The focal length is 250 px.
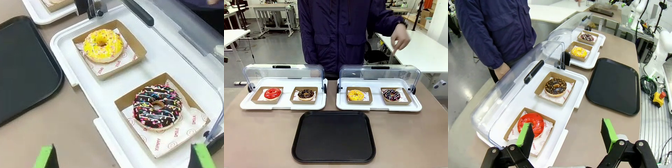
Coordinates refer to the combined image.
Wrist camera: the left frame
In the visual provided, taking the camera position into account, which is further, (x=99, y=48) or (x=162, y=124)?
(x=99, y=48)

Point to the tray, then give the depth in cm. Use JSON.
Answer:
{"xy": [5, 75], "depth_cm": 60.7}

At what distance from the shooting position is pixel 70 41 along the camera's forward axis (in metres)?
0.634

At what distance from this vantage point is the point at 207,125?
0.449 m

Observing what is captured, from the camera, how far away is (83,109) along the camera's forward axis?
52.2 centimetres

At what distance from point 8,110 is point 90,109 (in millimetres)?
196

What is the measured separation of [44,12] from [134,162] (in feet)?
1.725

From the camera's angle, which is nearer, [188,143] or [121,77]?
[188,143]

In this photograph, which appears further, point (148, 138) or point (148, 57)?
point (148, 57)

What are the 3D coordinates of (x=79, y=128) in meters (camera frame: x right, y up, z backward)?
(-0.065, -0.090, -0.497)

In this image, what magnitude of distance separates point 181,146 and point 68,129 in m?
0.225

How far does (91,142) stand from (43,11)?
0.455 m

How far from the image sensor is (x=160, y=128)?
44.9cm

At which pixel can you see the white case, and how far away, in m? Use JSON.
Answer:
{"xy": [112, 154], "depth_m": 0.458}

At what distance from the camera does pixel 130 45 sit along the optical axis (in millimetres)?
593

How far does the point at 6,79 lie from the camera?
0.597m

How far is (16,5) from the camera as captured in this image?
777 mm

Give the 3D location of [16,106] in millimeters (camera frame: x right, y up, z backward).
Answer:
(-221, -54, -547)

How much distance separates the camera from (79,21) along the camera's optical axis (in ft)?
2.268
